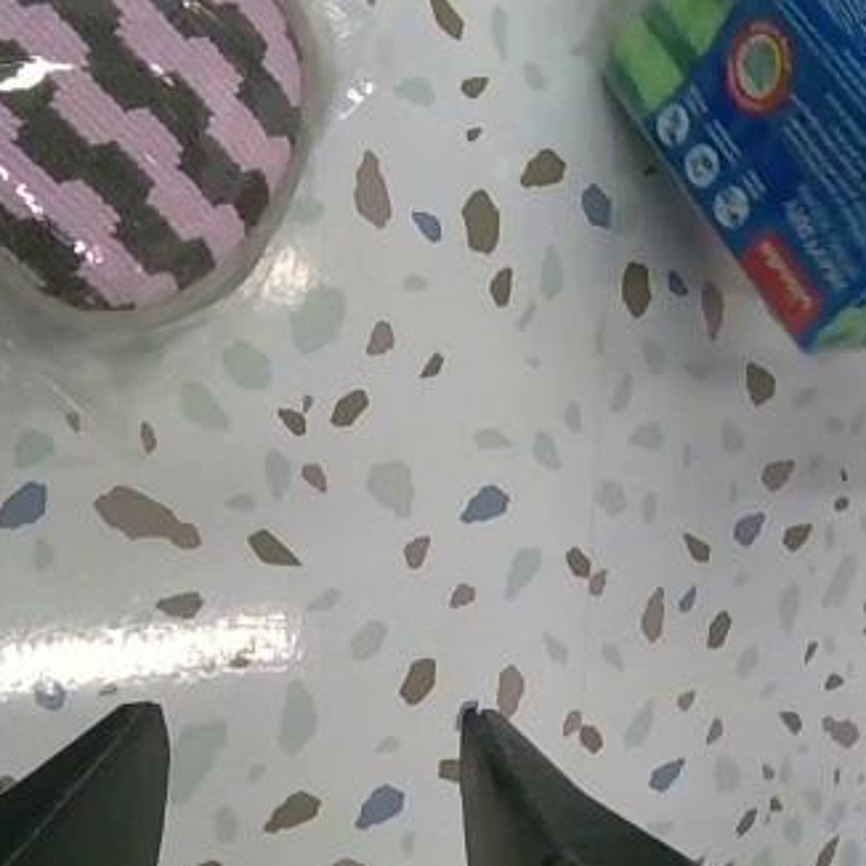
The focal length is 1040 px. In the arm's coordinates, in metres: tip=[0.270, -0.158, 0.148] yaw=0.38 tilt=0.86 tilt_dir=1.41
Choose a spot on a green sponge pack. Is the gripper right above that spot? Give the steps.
Green sponge pack: at (838, 126)
Spot straight below the gripper: (51, 582)
Offset right in the picture ≈ 0.187 m
Offset up in the picture ≈ 0.120 m
Picture right, in the arm's axes = (cos(yaw), sin(yaw)) = (cos(0.38), sin(0.38)) = (0.929, 0.371)
Picture up, in the arm's axes = (-sin(yaw), cos(yaw)) = (-0.371, 0.929)
Move = offset right × picture right + offset up × picture up = 0.187 × (0.929, 0.371) + 0.120 × (-0.371, 0.929) = (0.129, 0.181) m
Goal = tip + move = (0.270, -0.158) + (0.129, 0.181) = (0.399, 0.023) m
Length of the move = √(0.129² + 0.181²) = 0.222 m
Lined up (within 0.02 m)? 0.222 ≥ 0.02, so no
